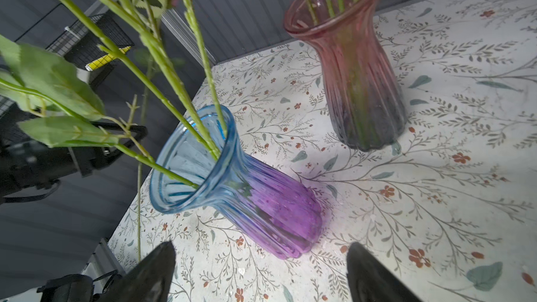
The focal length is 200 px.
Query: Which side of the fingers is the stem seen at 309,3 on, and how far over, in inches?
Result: right: 2.2 in
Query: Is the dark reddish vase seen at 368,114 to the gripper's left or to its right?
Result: right
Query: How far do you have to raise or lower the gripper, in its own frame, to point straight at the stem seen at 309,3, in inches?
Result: up: 4.5 in
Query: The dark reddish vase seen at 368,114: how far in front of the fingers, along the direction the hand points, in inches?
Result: 7.0 in
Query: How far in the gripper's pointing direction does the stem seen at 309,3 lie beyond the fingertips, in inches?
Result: 7.7 in
